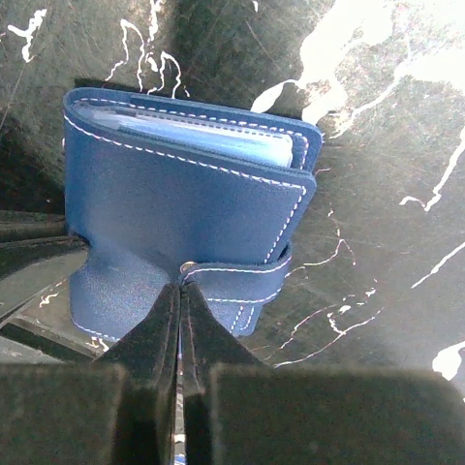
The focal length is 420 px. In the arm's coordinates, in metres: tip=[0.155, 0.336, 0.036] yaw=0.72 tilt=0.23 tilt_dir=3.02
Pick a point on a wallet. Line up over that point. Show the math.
Wallet: at (192, 183)
Where the gripper would land: (188, 250)
Offset right in the image ≈ 0.004 m
Offset up in the image ≈ 0.043 m
Image right, in the arm's axes = (cos(yaw), sin(yaw)) = (cos(0.72), sin(0.72)) = (0.752, 0.659)
Image up, in the arm's axes = (-sin(yaw), cos(yaw)) = (-0.659, 0.752)
Move = offset right × image right + offset up × image up = 0.004 × (0.752, 0.659) + 0.043 × (-0.659, 0.752) = (-0.025, 0.035) m
Goal = tip + move = (0.155, 0.336) + (-0.025, 0.035) = (0.130, 0.371) m
Distance to move = √((-0.025)² + 0.035²) = 0.043 m
Lined up already (within 0.02 m)? 0.043 ≥ 0.02, so no
